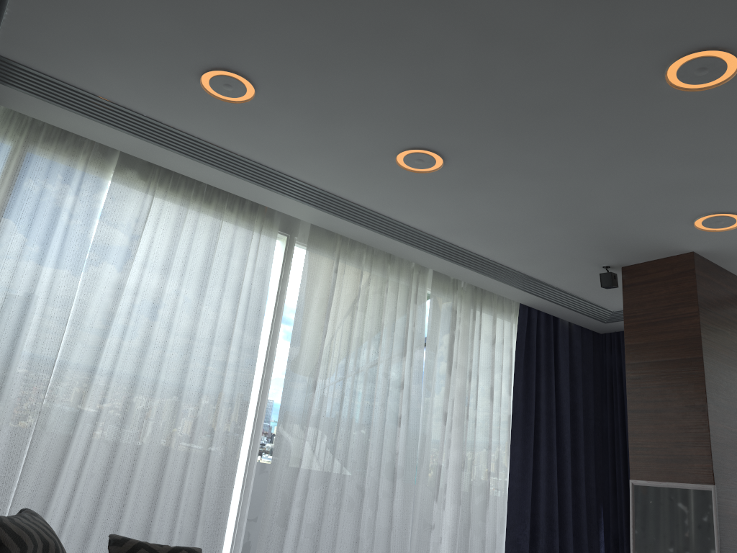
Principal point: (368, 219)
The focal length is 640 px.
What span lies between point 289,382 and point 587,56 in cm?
258

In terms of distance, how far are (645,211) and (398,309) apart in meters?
1.86

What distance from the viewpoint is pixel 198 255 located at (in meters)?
3.87

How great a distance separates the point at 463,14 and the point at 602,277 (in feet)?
8.68

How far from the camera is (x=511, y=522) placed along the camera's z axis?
4.70 m

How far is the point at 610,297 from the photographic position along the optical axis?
16.1 feet

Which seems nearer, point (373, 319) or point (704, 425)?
point (704, 425)

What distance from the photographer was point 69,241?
3.44 m

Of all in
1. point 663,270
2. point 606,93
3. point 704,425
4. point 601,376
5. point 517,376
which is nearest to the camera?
point 606,93

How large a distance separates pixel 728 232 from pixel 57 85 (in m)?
3.66

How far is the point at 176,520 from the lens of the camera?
3.37 m

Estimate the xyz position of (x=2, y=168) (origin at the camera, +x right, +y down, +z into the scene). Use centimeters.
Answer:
(-193, -27, 335)

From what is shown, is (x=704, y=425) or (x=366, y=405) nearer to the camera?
(x=704, y=425)

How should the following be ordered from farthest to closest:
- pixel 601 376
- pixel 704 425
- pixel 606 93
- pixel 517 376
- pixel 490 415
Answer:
1. pixel 601 376
2. pixel 517 376
3. pixel 490 415
4. pixel 704 425
5. pixel 606 93

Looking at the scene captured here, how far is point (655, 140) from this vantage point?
2.87 metres

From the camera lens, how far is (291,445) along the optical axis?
3847 mm

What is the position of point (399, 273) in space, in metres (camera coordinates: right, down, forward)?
(0.22, 0.40, 4.66)

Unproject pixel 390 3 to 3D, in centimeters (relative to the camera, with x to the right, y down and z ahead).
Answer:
(8, -77, 227)

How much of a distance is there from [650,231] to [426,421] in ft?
6.50

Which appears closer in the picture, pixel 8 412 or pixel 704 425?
pixel 8 412

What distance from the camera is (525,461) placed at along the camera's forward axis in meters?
4.93

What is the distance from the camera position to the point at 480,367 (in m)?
4.99

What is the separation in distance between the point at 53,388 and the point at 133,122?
1.40 metres
